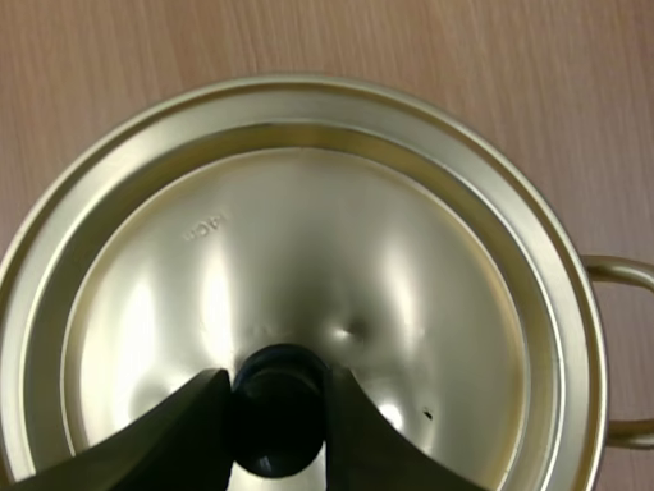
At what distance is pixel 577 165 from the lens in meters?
0.213

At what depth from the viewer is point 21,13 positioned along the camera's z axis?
0.231m

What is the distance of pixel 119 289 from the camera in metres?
0.150

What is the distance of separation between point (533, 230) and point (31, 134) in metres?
0.218

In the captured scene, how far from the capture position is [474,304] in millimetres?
144

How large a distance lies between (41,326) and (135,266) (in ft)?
0.103

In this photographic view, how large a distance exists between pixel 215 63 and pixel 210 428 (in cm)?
17.1

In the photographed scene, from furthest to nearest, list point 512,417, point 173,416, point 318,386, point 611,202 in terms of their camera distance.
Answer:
point 611,202
point 512,417
point 318,386
point 173,416

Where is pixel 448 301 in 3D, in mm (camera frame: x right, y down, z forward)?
(36, 16, 145)

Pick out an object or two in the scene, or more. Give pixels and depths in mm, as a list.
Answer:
- black knob [278, 395]: 117 mm

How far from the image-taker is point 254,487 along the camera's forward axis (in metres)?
0.143

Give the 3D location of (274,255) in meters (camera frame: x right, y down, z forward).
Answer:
(-0.015, 0.003, 0.148)

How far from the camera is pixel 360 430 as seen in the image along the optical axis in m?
0.086

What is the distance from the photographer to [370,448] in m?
0.078

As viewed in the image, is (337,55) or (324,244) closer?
(324,244)

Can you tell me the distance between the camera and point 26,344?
0.465 ft

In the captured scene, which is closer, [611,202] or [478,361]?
[478,361]

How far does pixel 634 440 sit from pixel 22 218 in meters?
0.250
